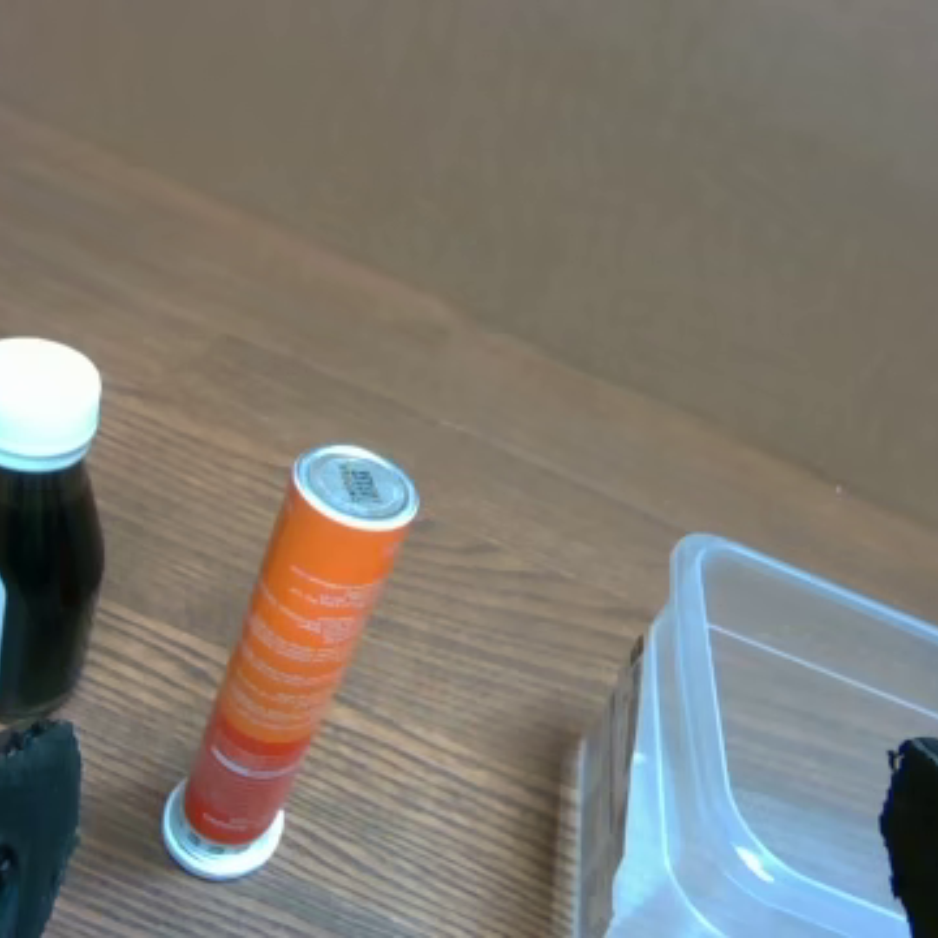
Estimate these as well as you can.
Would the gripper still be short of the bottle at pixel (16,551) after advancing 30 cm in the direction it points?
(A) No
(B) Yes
(A) No

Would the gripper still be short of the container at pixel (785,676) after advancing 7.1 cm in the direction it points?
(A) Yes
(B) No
(A) Yes

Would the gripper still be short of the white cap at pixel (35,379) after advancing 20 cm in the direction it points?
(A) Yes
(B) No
(B) No

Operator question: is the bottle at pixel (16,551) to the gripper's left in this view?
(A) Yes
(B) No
(A) Yes

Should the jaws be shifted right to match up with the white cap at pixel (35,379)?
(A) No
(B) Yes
(A) No

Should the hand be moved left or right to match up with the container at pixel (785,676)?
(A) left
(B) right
(B) right

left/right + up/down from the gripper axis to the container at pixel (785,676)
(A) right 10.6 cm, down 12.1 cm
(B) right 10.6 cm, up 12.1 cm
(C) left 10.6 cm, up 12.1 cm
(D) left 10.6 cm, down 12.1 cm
(A) right 10.6 cm, down 12.1 cm

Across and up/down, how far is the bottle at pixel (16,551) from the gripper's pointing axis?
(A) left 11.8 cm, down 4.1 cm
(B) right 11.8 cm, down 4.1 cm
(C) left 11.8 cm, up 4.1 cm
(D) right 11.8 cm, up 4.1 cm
(A) left 11.8 cm, down 4.1 cm

